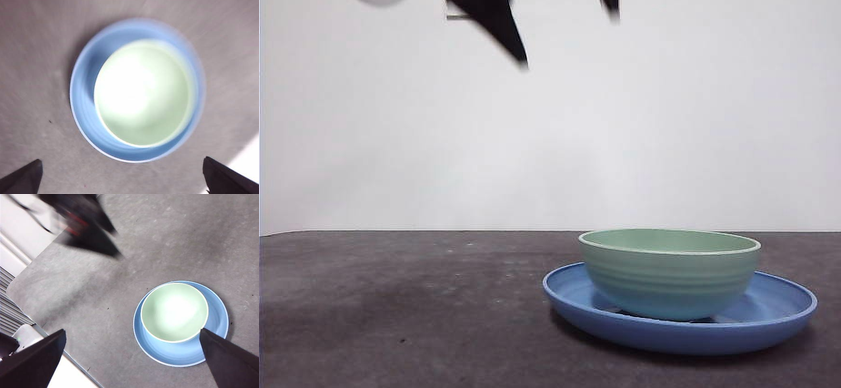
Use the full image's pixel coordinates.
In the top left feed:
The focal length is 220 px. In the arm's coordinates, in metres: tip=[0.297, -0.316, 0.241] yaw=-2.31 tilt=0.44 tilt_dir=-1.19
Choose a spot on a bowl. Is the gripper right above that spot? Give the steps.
Bowl: at (142, 92)
Where the gripper would land: (97, 136)
Offset right in the image ≈ 0.073 m
Offset up in the image ≈ 0.068 m
Image right, in the arm's axes = (cos(yaw), sin(yaw)) = (cos(-2.31), sin(-2.31)) = (-0.674, -0.739)
Image up, in the arm's axes = (-sin(yaw), cos(yaw)) = (0.739, -0.674)
Move = offset right · image right + offset up · image up = 0.073 · (-0.674, -0.739) + 0.068 · (0.739, -0.674) = (0.001, -0.100) m
Goal = tip + move = (0.297, -0.316) + (0.001, -0.100) = (0.298, -0.416) m
Distance to move = √(0.001² + (-0.100)²) = 0.100 m
Lined up (within 0.02 m)? 0.100 ≥ 0.02, so no
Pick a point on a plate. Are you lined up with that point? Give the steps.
Plate: at (85, 92)
Where the gripper would land: (97, 136)
Offset right in the image ≈ -0.018 m
Offset up in the image ≈ 0.066 m
Image right, in the arm's axes = (cos(yaw), sin(yaw)) = (cos(-2.31), sin(-2.31)) = (-0.674, -0.739)
Image up, in the arm's axes = (-sin(yaw), cos(yaw)) = (0.739, -0.674)
Move = offset right · image right + offset up · image up = -0.018 · (-0.674, -0.739) + 0.066 · (0.739, -0.674) = (0.061, -0.031) m
Goal = tip + move = (0.297, -0.316) + (0.061, -0.031) = (0.358, -0.347) m
Distance to move = √(0.061² + (-0.031)²) = 0.068 m
Lined up (within 0.02 m)? 0.068 ≥ 0.02, so no
